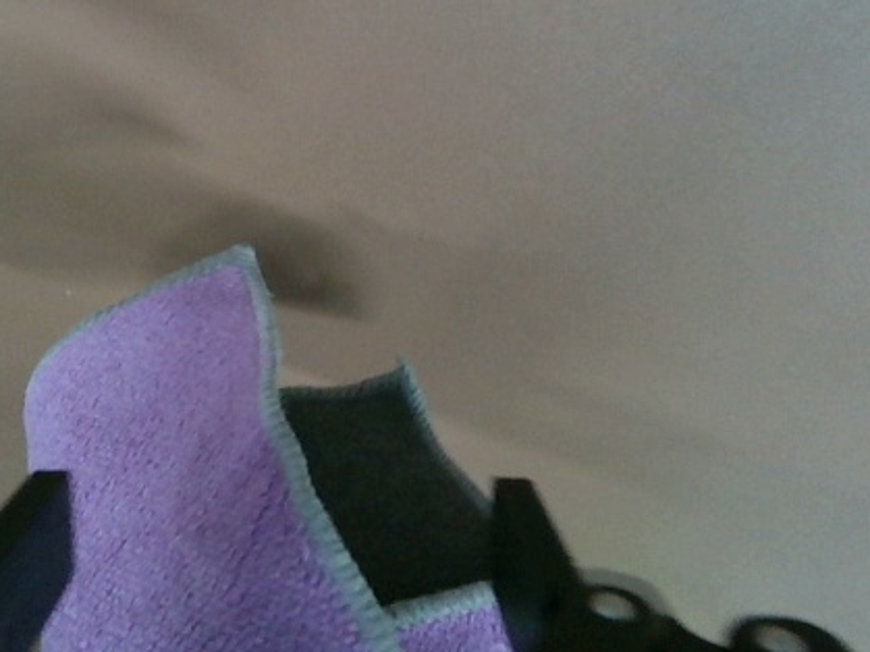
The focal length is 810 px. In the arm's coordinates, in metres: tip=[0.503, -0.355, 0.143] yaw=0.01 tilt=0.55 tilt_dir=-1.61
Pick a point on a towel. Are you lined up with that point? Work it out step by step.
Towel: at (281, 542)
Spot straight below the gripper: (285, 480)
Offset right in the image ≈ 0.000 m
Offset up in the image ≈ -0.005 m
Image right, in the arm's axes = (cos(yaw), sin(yaw)) = (cos(0.01), sin(0.01)) = (1.000, 0.010)
Image up, in the arm's axes = (-sin(yaw), cos(yaw)) = (-0.010, 1.000)
Move = offset right × image right + offset up × image up = 0.000 × (1.000, 0.010) + (-0.005) × (-0.010, 1.000) = (0.000, -0.005) m
New position = tip + move = (0.503, -0.355) + (0.000, -0.005) = (0.503, -0.360) m
Length of the move = √(0.000² + (-0.005)²) = 0.005 m
Lined up (within 0.02 m)? 0.005 < 0.02, so yes
